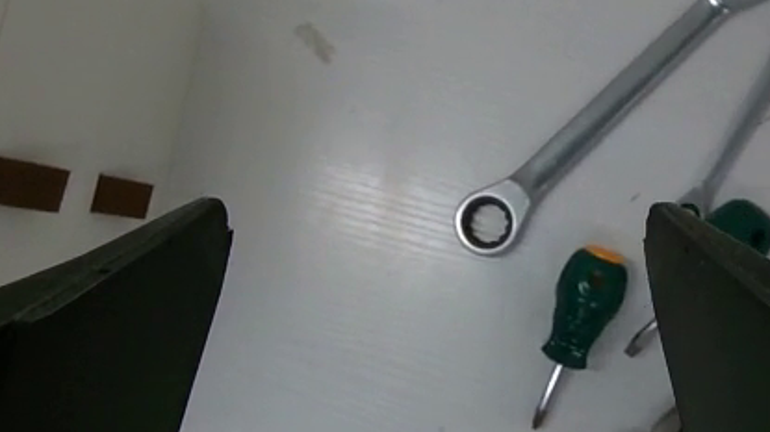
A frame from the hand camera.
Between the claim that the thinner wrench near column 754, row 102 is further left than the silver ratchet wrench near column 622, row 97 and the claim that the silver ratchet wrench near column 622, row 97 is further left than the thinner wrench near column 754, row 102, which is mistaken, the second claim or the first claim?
The first claim.
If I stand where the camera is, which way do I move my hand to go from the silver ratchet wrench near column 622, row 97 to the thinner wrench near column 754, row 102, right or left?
Right.
